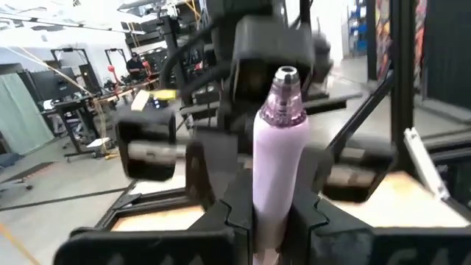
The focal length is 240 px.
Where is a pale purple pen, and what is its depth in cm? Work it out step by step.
Position in the image: (280, 155)
Opposite edges: (253, 165), (298, 166)
Span in the image = √((298 - 253)² + (166 - 165)²) = 45 px
Real span ≈ 1.2 cm
Depth = focal length × real span / span in the image = 240 × 1.2 / 45 = 6.4 cm
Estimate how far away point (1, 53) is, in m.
4.29
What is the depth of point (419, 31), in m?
2.87
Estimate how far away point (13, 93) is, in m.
4.35
